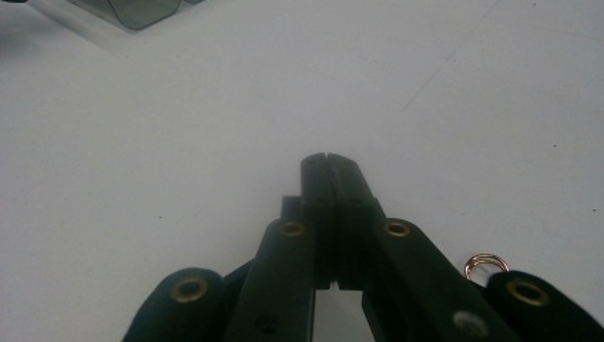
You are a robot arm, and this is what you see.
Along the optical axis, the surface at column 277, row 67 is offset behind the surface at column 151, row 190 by 6.1 centimetres.
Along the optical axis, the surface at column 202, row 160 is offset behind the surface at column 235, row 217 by 2.3 centimetres.
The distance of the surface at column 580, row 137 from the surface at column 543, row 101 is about 2.9 centimetres.
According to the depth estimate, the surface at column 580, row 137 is 15.0 centimetres from the camera.
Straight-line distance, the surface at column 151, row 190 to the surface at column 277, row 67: 11.4 centimetres.
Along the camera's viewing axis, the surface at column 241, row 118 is 17.7 centimetres out.
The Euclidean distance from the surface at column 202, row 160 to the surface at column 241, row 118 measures 3.4 centimetres.
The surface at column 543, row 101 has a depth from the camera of 16.9 centimetres.
